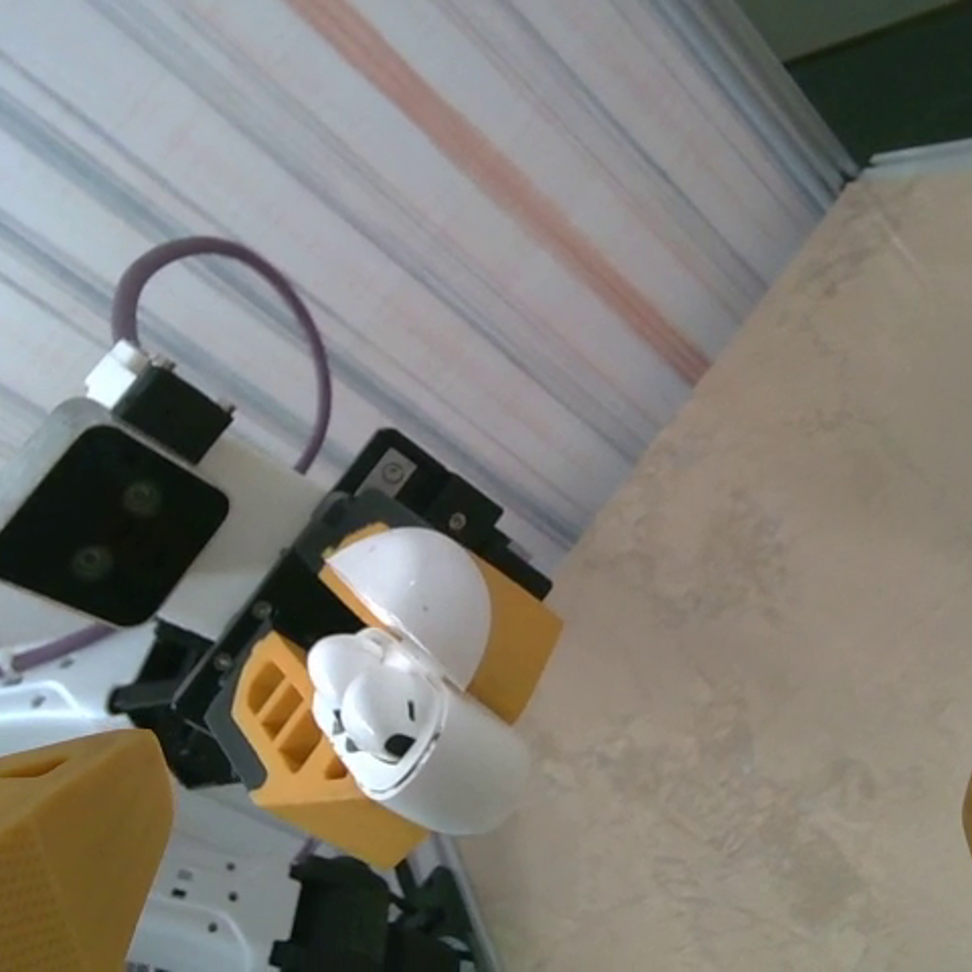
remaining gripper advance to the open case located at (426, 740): 3.7 cm
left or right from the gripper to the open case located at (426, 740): Left
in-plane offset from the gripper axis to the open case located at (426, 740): Left: 2.6 cm / down: 2.9 cm
